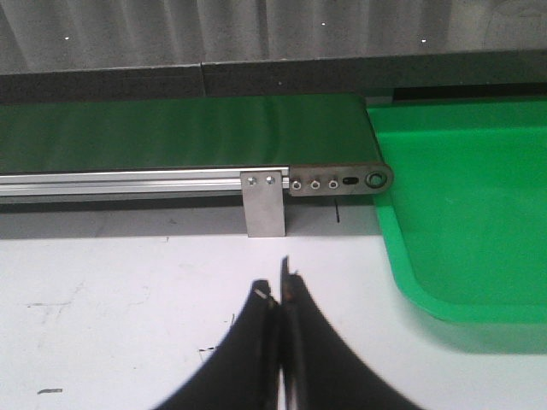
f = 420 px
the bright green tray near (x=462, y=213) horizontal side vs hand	right
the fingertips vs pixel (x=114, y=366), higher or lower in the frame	higher
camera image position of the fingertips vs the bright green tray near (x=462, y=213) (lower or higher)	lower
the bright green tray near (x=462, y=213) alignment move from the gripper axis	right: 7 inches / down: 3 inches
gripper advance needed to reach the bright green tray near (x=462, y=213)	10 inches
